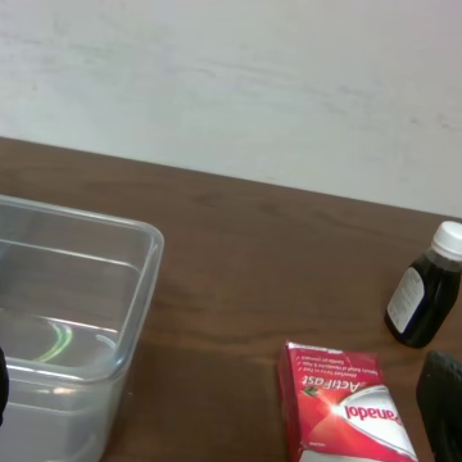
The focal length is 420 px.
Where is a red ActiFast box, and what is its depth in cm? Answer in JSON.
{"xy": [342, 421], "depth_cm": 24.7}
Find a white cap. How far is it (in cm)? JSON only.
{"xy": [456, 238], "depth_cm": 32.6}
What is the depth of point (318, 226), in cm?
53.1
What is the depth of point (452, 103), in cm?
55.3
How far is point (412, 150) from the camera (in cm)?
58.8
